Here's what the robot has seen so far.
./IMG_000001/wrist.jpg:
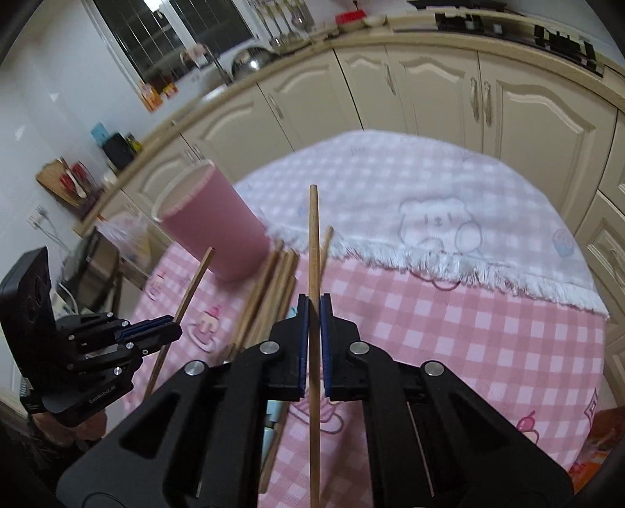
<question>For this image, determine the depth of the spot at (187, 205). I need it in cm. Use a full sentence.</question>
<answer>The photo places the spot at (187, 205) at a depth of 17.9 centimetres.</answer>
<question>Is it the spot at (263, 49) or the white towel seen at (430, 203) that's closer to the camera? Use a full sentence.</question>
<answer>In the depth comparison of the spot at (263, 49) and the white towel seen at (430, 203), the closer one is the white towel seen at (430, 203).</answer>
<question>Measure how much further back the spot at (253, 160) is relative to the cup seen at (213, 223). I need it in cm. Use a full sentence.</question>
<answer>The depth of the spot at (253, 160) minus the depth of the cup seen at (213, 223) comes out to 97.0 centimetres.</answer>
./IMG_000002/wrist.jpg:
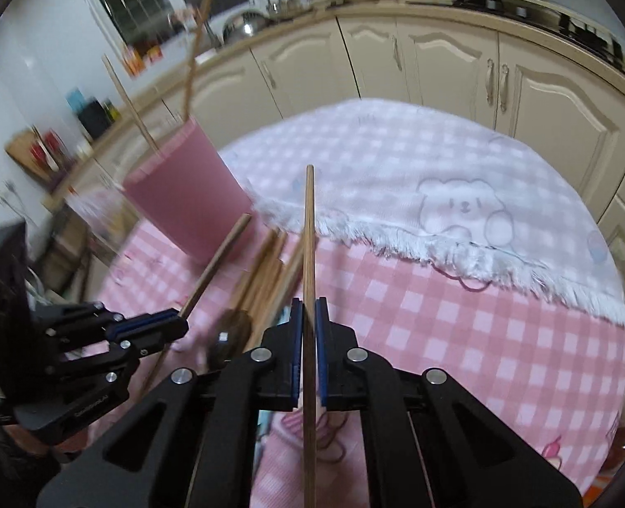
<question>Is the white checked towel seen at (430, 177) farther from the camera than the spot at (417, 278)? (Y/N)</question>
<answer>Y</answer>
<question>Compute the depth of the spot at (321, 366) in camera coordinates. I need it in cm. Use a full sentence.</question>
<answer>The z-distance from the camera to the spot at (321, 366) is 7.8 centimetres.</answer>
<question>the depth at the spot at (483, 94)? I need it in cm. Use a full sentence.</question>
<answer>The spot at (483, 94) appears at a camera distance of 48.9 centimetres.</answer>
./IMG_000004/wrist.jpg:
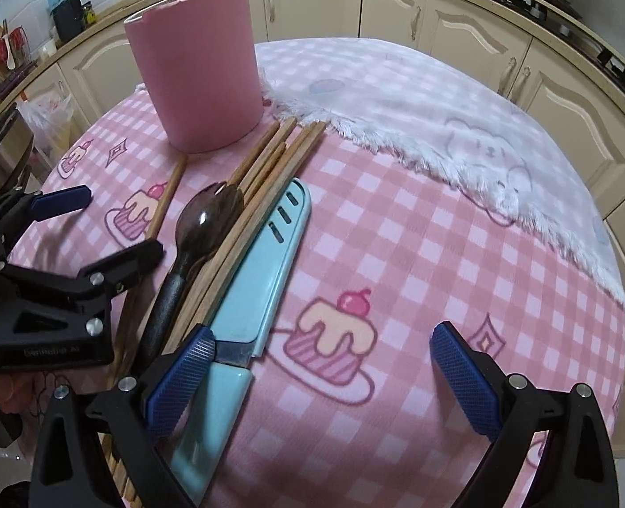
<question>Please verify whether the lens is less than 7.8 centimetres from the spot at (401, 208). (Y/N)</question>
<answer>N</answer>
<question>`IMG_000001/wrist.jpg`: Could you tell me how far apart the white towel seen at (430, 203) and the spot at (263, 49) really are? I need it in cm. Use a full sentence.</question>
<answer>As the crow flies, the white towel seen at (430, 203) to the spot at (263, 49) is 143.3 centimetres.</answer>
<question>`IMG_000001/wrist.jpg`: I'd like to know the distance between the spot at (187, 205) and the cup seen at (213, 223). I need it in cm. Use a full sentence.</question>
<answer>The straight-line distance between the spot at (187, 205) and the cup seen at (213, 223) is 3.0 centimetres.</answer>
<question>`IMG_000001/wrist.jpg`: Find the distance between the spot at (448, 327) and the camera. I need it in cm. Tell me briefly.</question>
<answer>The spot at (448, 327) sits 14.5 centimetres from the camera.</answer>
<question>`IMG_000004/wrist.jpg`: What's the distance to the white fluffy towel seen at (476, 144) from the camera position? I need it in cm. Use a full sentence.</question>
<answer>The white fluffy towel seen at (476, 144) is at a depth of 16.7 centimetres.</answer>
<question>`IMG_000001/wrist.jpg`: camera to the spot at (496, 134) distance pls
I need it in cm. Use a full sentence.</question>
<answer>Along the camera's viewing axis, the spot at (496, 134) is 50.7 centimetres out.</answer>
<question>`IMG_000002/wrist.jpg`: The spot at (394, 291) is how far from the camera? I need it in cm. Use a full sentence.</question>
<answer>From where the picture was taken, the spot at (394, 291) is about 15.6 centimetres away.</answer>
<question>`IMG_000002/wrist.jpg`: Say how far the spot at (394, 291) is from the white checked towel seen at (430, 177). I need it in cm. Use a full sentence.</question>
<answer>From the spot at (394, 291) to the white checked towel seen at (430, 177) it is 10.4 centimetres.</answer>
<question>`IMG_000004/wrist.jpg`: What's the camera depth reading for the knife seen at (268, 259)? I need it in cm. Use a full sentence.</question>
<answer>Seen from the camera, the knife seen at (268, 259) lies at a depth of 13.0 centimetres.</answer>
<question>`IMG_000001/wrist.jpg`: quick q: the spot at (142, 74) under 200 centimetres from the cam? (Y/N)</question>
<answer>Y</answer>
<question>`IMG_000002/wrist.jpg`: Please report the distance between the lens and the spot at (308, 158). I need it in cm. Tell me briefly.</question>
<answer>The spot at (308, 158) is at a depth of 25.4 centimetres.</answer>
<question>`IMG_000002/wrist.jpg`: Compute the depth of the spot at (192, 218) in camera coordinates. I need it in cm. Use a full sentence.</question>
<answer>The spot at (192, 218) has a depth from the camera of 17.2 centimetres.</answer>
